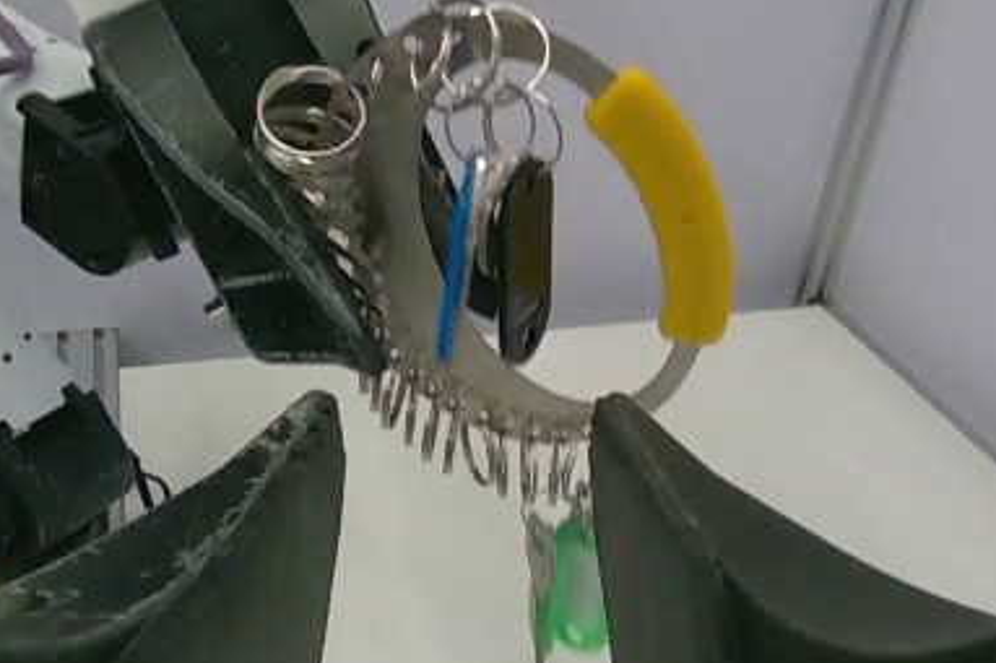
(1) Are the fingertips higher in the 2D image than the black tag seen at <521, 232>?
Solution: No
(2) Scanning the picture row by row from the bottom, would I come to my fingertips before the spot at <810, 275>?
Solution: Yes
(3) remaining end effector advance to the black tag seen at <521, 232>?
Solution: 5.8 cm
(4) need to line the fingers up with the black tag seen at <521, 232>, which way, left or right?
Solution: Right
